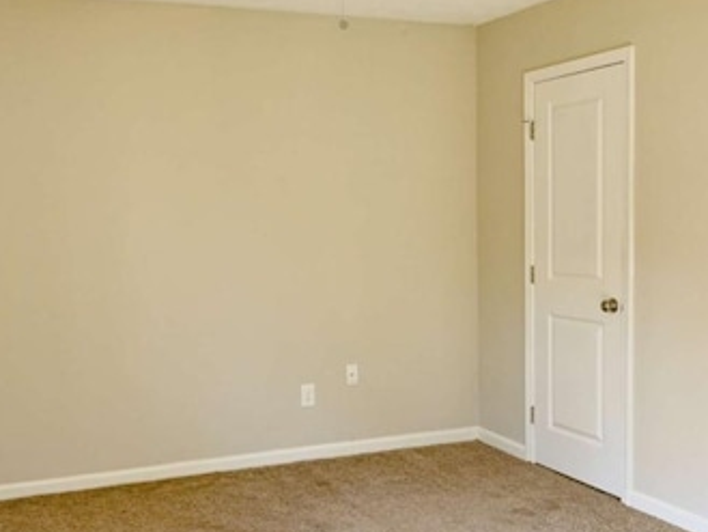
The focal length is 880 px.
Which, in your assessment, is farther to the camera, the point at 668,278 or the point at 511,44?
the point at 511,44

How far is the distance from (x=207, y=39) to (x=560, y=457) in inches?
110

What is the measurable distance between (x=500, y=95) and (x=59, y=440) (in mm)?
2952

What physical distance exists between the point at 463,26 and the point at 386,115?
27.7 inches

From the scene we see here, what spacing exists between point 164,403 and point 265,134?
1.49 m

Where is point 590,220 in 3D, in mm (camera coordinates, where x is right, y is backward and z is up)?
(1138, -4260, 217)

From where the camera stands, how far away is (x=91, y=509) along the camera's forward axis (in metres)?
3.97

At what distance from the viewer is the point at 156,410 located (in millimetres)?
4412

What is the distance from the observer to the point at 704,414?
364 centimetres

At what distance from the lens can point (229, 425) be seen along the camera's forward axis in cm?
458

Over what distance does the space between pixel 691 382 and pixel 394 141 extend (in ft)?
6.87

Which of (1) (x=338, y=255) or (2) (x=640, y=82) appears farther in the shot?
(1) (x=338, y=255)

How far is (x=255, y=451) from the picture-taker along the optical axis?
464 centimetres

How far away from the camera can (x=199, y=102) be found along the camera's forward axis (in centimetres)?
445

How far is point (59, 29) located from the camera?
4157 mm

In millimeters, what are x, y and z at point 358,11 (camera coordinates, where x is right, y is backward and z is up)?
(21, -4683, 1345)

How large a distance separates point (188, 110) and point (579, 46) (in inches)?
76.8

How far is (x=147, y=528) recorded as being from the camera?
3733 mm

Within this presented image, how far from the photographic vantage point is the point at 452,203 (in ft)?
16.8

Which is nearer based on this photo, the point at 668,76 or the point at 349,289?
the point at 668,76

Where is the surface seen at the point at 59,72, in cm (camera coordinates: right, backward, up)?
(-140, -416, 92)
